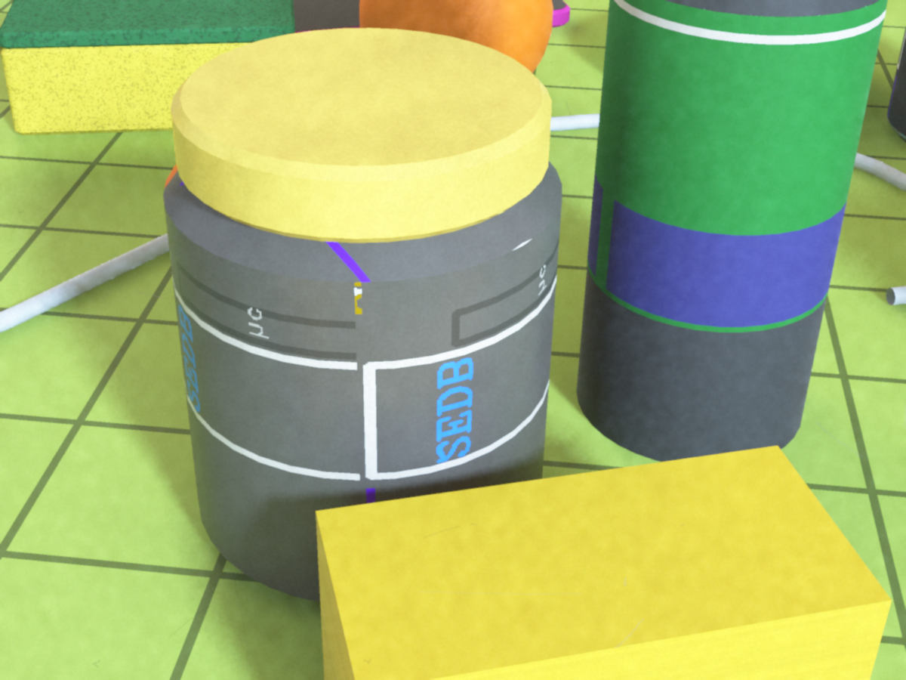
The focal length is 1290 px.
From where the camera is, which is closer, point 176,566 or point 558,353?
point 176,566

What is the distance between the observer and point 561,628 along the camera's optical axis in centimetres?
21.1

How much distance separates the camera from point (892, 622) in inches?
10.91

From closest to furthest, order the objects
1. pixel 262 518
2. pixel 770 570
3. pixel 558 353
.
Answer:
1. pixel 770 570
2. pixel 262 518
3. pixel 558 353

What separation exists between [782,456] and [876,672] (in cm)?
5.3

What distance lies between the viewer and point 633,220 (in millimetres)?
295

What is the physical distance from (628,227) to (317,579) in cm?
10.6

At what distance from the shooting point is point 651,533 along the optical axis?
0.231 m

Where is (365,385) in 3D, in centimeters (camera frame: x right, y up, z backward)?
(-1.6, -0.8, -24.0)

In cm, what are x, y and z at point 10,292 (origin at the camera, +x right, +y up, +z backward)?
(-13.2, 1.4, -38.5)

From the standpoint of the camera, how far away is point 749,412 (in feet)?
1.028

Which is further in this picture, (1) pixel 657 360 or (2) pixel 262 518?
(1) pixel 657 360

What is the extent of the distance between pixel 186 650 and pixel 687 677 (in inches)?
4.24

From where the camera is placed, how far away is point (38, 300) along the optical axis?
0.373m

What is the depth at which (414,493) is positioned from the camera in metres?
0.256

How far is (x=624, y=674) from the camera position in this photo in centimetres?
21.1

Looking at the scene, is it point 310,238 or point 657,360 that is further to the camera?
point 657,360

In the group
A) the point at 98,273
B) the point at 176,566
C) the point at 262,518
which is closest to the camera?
the point at 262,518

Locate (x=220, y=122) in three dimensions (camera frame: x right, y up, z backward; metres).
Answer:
(-0.043, 0.040, -0.235)

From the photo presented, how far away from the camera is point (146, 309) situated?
0.379 meters

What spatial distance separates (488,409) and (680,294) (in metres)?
0.067

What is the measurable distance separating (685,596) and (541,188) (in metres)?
0.084
